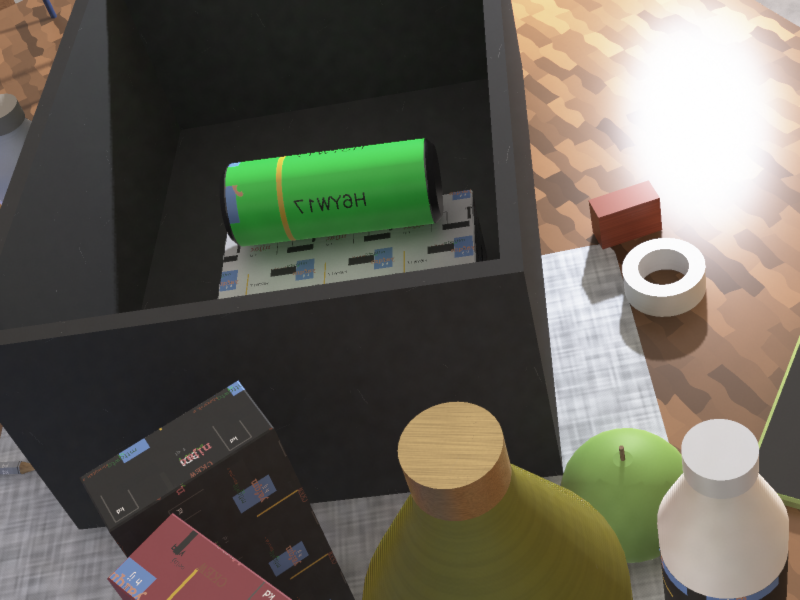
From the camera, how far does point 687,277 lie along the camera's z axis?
749mm

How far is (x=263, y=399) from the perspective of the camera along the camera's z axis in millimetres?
644

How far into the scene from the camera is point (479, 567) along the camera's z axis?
0.34m

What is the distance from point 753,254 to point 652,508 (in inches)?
9.65

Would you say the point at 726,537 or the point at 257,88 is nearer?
the point at 726,537

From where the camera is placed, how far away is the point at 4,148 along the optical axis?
811mm

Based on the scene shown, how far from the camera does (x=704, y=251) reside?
2.586 feet

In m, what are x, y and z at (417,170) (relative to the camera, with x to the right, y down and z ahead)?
(0.011, -0.078, 0.719)

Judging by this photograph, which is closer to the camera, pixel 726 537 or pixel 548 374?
pixel 726 537

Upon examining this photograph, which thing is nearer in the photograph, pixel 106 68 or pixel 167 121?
pixel 106 68

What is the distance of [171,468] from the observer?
540mm

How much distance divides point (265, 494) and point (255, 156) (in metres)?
0.45

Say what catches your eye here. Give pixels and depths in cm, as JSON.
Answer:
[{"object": "bottle", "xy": [722, 521], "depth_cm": 48.4}, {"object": "can", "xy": [332, 193], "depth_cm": 72.6}]

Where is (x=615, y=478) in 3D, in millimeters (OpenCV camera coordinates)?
(109, 91, 606)

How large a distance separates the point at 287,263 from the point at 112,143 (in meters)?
0.18

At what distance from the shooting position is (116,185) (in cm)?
84.7

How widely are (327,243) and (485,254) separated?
0.11m

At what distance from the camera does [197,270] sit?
0.88 meters
